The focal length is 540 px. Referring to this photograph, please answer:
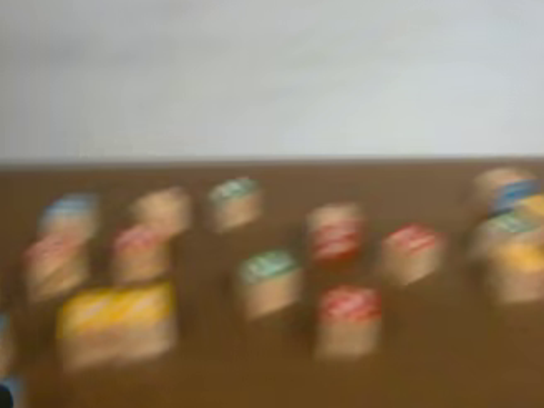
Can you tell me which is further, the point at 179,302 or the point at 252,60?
the point at 252,60

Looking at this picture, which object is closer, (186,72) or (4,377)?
(4,377)

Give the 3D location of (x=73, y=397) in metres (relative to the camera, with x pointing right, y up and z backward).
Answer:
(-0.120, -0.117, -0.323)

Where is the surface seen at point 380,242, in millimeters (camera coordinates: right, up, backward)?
(98, -35, -483)

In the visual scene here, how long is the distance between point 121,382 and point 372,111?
41.8 centimetres

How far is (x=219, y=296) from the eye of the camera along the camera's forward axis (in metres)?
0.414

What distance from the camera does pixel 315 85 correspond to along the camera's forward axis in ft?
1.978

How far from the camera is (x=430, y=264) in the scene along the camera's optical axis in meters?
0.439

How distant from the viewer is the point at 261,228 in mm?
504

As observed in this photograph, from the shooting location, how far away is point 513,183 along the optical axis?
1.728 ft

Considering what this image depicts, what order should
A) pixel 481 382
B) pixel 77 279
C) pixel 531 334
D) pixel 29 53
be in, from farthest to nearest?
pixel 29 53 > pixel 77 279 > pixel 531 334 > pixel 481 382

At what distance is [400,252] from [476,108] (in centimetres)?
28.6

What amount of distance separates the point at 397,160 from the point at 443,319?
0.292 meters

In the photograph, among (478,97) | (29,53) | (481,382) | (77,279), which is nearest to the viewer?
(481,382)

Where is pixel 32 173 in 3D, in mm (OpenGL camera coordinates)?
(-265, 34, -596)

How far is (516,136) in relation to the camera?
652 millimetres

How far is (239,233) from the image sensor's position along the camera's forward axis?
0.494 m

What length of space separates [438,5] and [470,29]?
0.046 metres

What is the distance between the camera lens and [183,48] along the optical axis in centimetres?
57.4

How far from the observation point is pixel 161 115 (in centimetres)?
60.7

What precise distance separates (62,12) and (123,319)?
0.357 meters

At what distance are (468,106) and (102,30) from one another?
41.6 cm
